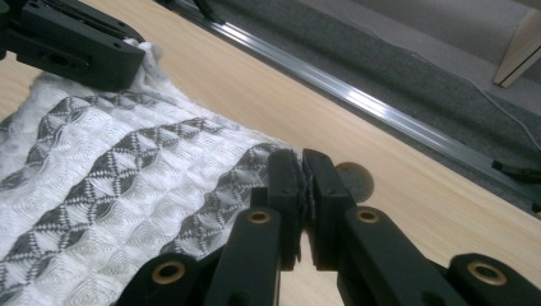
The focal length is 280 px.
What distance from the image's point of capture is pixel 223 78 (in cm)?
37.2

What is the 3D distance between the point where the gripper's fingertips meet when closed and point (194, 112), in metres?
0.05

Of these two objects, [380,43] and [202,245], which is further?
[380,43]

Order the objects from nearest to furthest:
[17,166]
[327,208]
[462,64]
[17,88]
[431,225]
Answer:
[327,208] → [17,166] → [431,225] → [17,88] → [462,64]

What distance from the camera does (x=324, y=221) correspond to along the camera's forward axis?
7.5 cm

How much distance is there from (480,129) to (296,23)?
0.98 metres

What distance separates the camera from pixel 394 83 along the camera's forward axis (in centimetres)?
126.1

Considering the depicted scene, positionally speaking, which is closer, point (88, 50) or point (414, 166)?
point (88, 50)

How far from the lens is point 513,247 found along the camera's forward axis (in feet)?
0.90

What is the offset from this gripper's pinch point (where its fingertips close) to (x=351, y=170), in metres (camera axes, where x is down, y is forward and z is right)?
(0.013, 0.202, 0.083)

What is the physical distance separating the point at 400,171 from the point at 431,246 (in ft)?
0.27

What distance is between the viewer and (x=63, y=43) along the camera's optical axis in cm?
10.8

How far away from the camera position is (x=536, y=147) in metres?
1.11

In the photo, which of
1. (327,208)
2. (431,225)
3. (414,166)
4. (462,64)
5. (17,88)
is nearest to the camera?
(327,208)

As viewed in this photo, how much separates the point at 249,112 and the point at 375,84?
3.513 feet

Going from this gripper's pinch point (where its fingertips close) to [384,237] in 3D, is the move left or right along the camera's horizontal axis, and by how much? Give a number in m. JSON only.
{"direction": "right", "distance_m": 0.016}

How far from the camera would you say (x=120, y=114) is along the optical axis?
113 millimetres

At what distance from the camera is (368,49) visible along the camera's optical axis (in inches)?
53.74

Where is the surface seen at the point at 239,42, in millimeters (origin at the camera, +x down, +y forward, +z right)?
(-536, 1345, -149)

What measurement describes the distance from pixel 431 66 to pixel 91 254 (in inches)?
61.38

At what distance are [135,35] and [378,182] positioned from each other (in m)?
0.27

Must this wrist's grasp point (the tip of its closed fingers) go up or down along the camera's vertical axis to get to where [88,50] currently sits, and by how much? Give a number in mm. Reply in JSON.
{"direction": "up", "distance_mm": 48}

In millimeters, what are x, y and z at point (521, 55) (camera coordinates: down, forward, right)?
(-420, 1188, 1081)

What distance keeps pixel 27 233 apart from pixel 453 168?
4.200 feet

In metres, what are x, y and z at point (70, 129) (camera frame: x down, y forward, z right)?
(-0.009, 0.108, -0.078)

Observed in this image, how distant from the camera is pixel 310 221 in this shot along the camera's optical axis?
0.08 metres
